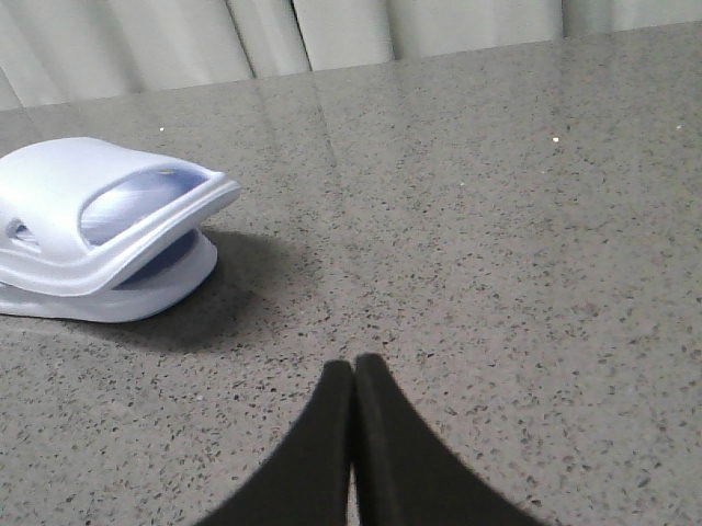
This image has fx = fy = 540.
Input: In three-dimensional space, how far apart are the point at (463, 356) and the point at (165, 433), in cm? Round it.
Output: Roughly 13cm
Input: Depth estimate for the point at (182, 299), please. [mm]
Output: Roughly 305mm
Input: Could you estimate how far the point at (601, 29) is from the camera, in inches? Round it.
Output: Roughly 20in
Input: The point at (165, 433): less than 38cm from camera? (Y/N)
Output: Y
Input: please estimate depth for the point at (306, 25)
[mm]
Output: Roughly 571mm
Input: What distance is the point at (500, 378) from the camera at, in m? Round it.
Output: Roughly 0.22m
